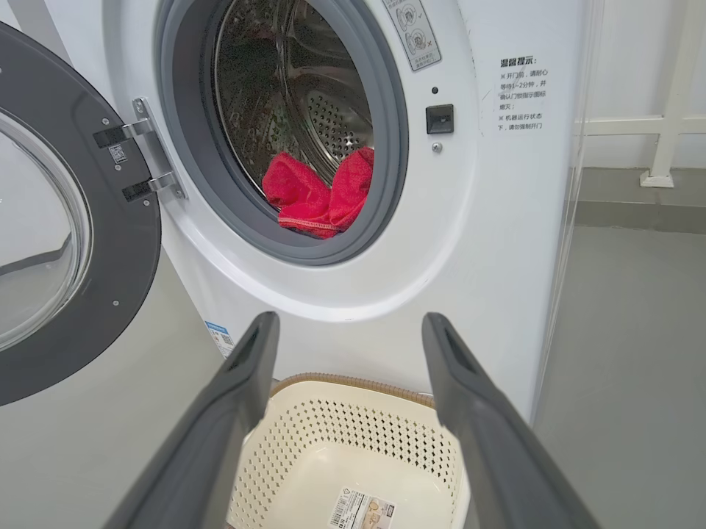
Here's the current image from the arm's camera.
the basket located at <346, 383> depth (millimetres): 527
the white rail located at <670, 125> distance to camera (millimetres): 977
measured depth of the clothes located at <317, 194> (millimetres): 533
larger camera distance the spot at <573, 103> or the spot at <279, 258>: spot at <279, 258>
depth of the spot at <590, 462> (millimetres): 504
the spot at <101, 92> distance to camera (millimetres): 496
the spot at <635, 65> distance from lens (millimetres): 1018
